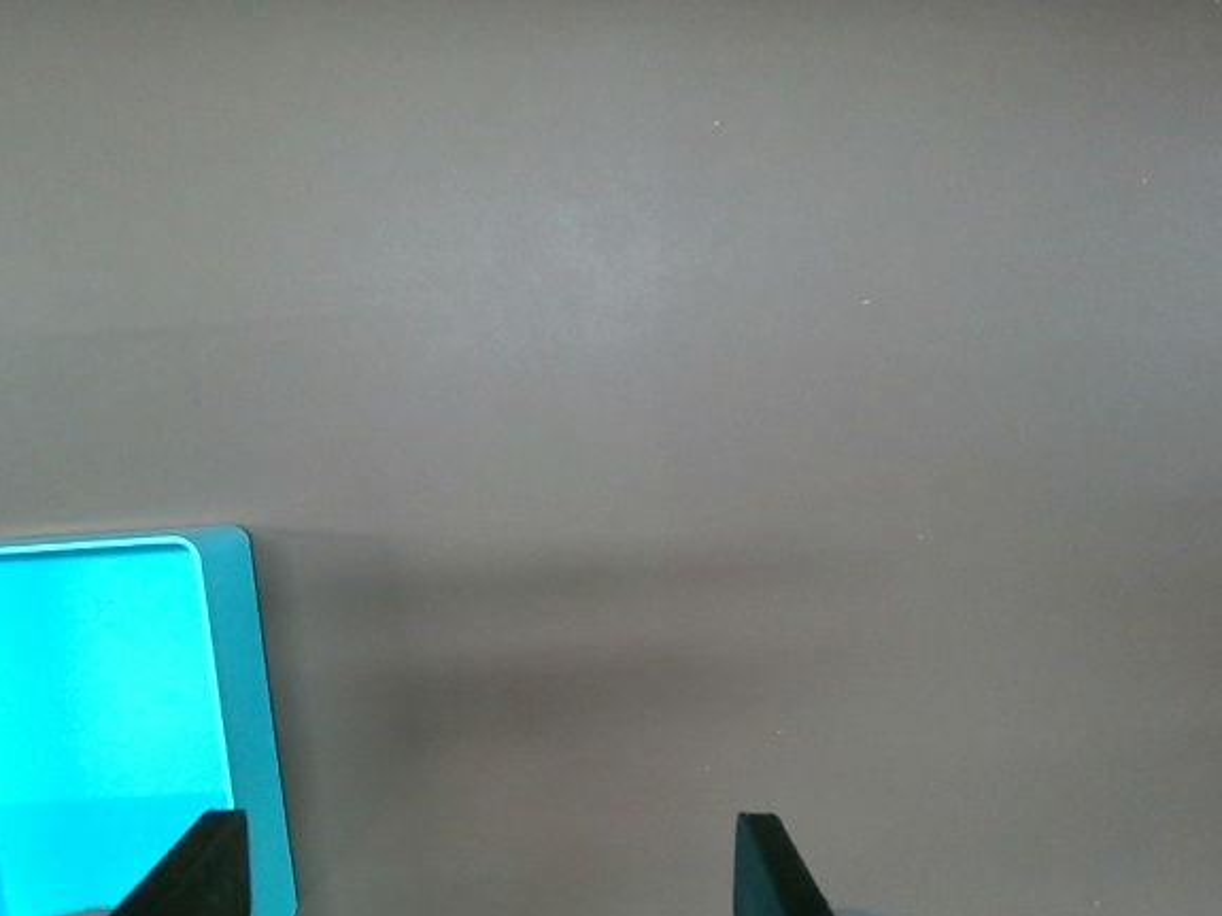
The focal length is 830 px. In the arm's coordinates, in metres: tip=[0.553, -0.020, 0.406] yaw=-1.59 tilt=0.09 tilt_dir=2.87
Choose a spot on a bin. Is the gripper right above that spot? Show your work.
Bin: pixel (256, 723)
Where the gripper would land: (547, 504)
Gap right in the picture ≈ -0.199 m
Gap up in the picture ≈ -0.142 m
Picture right, in the arm's axes = (cos(yaw), sin(yaw)) = (cos(-1.59), sin(-1.59)) = (-0.019, -1.000)
Picture up, in the arm's axes = (-sin(yaw), cos(yaw)) = (1.000, -0.019)
Move = gap right × picture right + gap up × picture up = -0.199 × (-0.019, -1.000) + (-0.142) × (1.000, -0.019) = (-0.138, 0.202) m
New position = tip + move = (0.553, -0.020) + (-0.138, 0.202) = (0.415, 0.182) m
Length of the move = √((-0.138)² + 0.202²) = 0.245 m
Lined up (within 0.02 m)? 0.245 ≥ 0.02, so no
